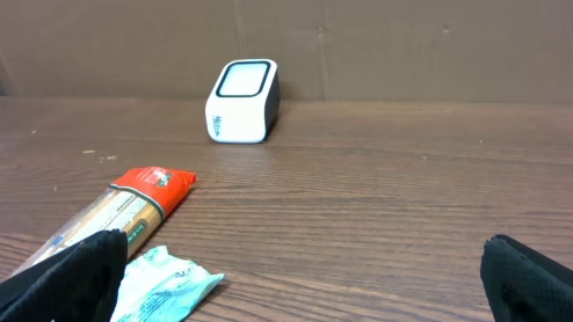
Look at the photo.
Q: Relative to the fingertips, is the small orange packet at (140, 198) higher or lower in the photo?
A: higher
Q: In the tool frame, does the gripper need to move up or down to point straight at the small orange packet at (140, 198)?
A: down
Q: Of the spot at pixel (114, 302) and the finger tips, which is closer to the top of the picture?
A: the finger tips
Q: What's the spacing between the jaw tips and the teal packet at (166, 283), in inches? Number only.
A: 9.6
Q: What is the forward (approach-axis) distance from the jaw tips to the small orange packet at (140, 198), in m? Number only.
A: 0.244
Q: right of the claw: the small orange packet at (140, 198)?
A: no
